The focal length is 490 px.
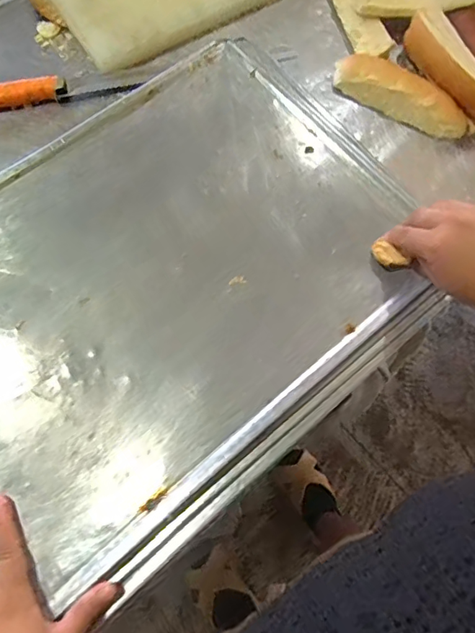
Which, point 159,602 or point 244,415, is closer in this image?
point 244,415

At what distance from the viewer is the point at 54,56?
1.778 ft

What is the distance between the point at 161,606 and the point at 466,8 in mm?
1206

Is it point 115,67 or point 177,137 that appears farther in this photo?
point 115,67

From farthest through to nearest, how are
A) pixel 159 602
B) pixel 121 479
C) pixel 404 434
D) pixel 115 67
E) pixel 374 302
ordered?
1. pixel 404 434
2. pixel 159 602
3. pixel 115 67
4. pixel 374 302
5. pixel 121 479

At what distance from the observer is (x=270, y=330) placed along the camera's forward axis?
42.6cm

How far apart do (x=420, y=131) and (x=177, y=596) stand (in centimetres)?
103.9

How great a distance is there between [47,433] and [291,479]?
2.719ft

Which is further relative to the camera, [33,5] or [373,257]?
[33,5]

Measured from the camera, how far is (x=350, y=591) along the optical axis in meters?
0.202

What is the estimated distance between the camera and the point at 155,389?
412mm

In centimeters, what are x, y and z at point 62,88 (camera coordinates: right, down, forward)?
(-19.3, -25.2, 51.4)

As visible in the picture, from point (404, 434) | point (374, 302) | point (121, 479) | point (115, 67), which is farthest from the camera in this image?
point (404, 434)

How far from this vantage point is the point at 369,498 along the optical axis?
48.69 inches

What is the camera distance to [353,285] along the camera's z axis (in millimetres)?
437

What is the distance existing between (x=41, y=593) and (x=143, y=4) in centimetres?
59.6

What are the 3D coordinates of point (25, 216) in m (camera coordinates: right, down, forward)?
(-0.198, -0.094, 0.441)

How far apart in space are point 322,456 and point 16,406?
3.231ft

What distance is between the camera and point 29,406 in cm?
39.5

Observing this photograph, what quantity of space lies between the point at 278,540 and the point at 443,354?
0.635 metres

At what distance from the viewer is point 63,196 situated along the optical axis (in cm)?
44.6

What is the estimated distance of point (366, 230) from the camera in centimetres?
44.9

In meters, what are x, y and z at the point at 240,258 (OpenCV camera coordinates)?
(0.003, -0.053, 0.440)
